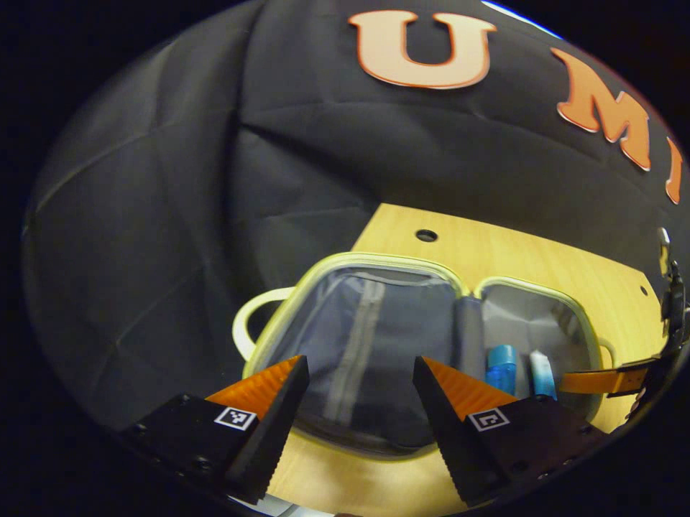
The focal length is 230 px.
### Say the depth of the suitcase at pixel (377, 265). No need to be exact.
14 inches.

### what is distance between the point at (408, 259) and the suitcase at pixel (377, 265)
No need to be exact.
2 inches.

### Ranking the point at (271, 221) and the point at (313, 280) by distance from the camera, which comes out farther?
The point at (271, 221).

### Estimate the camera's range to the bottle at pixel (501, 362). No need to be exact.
9 inches.

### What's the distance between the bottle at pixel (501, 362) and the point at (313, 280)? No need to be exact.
12 inches.

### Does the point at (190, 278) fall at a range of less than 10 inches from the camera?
No.

